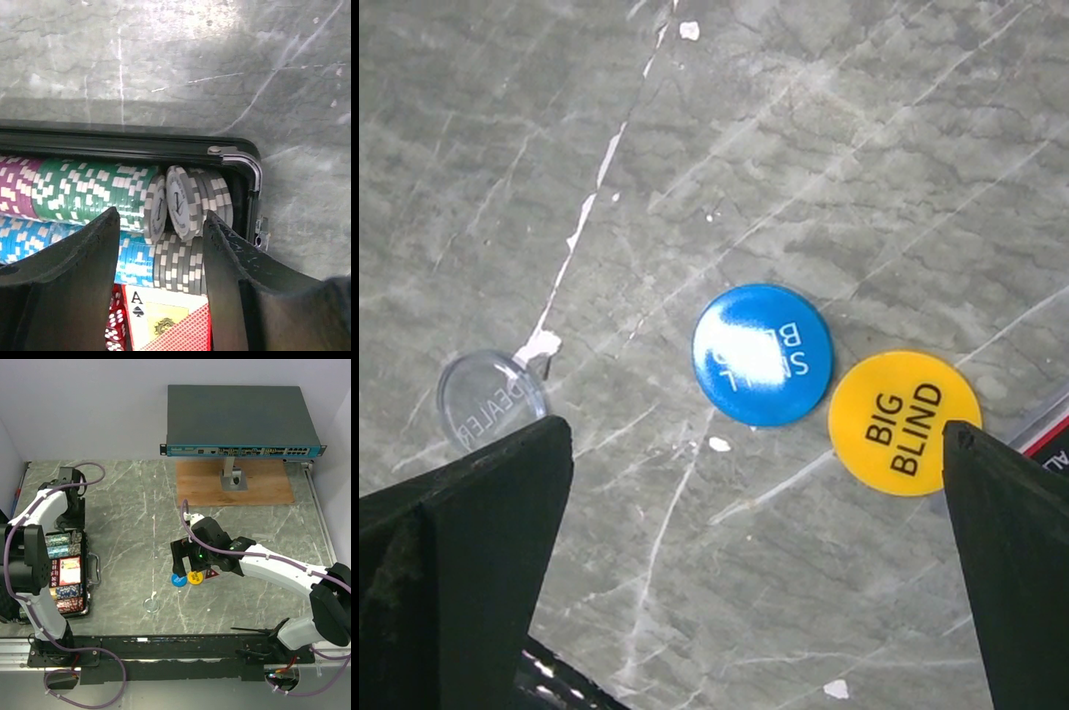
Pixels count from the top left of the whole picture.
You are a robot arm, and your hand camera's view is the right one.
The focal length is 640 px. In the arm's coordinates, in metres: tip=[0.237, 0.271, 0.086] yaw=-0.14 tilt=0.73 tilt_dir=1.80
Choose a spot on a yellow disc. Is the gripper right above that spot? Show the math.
Yellow disc: at (905, 422)
Spot straight below the gripper: (826, 368)
Error right in the picture ≈ 0.027 m
Error up in the picture ≈ -0.016 m
Picture right, in the arm's axes = (cos(yaw), sin(yaw)) = (cos(-0.14), sin(-0.14)) = (0.990, -0.140)
Picture up, in the arm's axes = (-sin(yaw), cos(yaw)) = (0.140, 0.990)
Move = error right * picture right + error up * picture up = 0.027 * (0.990, -0.140) + (-0.016) * (0.140, 0.990) = (0.024, -0.020) m
New position = tip + move = (0.237, 0.271) + (0.024, -0.020) = (0.261, 0.251) m
Length of the move = sqrt(0.024^2 + (-0.020)^2) = 0.031 m
Lined up (within 0.02 m)? 0.031 >= 0.02, so no
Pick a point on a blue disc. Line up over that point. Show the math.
Blue disc: at (761, 356)
Spot straight below the gripper: (826, 368)
Error right in the picture ≈ -0.023 m
Error up in the picture ≈ 0.003 m
Picture right, in the arm's axes = (cos(yaw), sin(yaw)) = (cos(-0.14), sin(-0.14)) = (0.990, -0.140)
Picture up, in the arm's axes = (-sin(yaw), cos(yaw)) = (0.140, 0.990)
Move = error right * picture right + error up * picture up = -0.023 * (0.990, -0.140) + 0.003 * (0.140, 0.990) = (-0.022, 0.006) m
New position = tip + move = (0.237, 0.271) + (-0.022, 0.006) = (0.215, 0.277) m
Length of the move = sqrt((-0.022)^2 + 0.006^2) = 0.023 m
Lined up already (within 0.02 m)? 0.023 >= 0.02, so no
